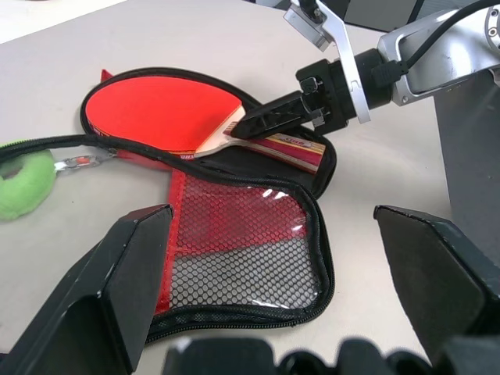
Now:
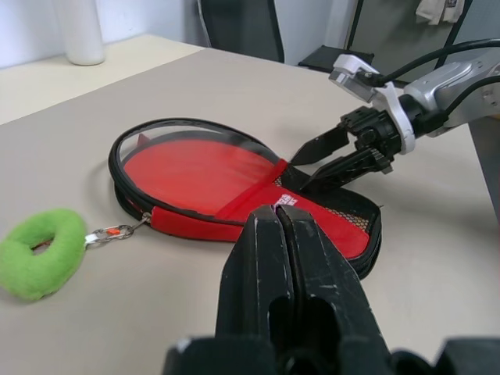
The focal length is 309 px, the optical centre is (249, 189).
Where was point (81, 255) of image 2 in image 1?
[52, 180]
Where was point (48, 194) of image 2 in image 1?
[13, 128]
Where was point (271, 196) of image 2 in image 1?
hidden
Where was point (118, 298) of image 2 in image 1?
[91, 216]
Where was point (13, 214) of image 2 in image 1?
out of view
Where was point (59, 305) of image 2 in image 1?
[36, 224]
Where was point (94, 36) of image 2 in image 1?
out of view
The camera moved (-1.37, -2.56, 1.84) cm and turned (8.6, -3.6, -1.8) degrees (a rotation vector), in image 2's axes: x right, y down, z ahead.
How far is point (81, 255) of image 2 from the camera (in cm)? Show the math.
In image 1: (52, 180)
Lens distortion: small
Without the rotation = (52, 180) rotated by (-8.6, 3.6, 1.8) degrees = (77, 220)
Disparity in y = 220 - 255 = -35 px
Pixels from centre = 220 - 189 = 31 px
Depth = (focal length * move down - pixels from centre * move ahead) / disparity = (309 * (-2.56) - 31 * 1.84) / (-35) = (-791.04 - 57.04) / (-35) = -848.08 / (-35) = 24.2 cm
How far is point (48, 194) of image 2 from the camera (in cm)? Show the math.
In image 1: (13, 128)
Lens distortion: too large to triangulate
Depth ≈ 30.2 cm
